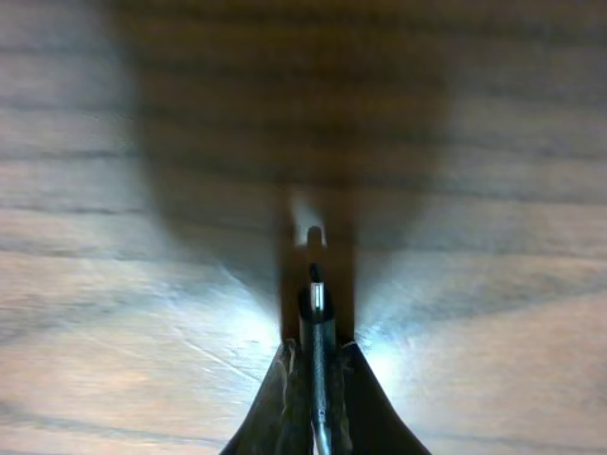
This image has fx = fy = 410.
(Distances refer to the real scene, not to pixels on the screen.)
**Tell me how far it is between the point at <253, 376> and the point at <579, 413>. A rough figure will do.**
About 4 inches

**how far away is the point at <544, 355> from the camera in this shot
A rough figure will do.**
About 4 inches

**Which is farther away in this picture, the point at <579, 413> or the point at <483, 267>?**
The point at <579, 413>

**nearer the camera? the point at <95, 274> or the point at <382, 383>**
The point at <95, 274>

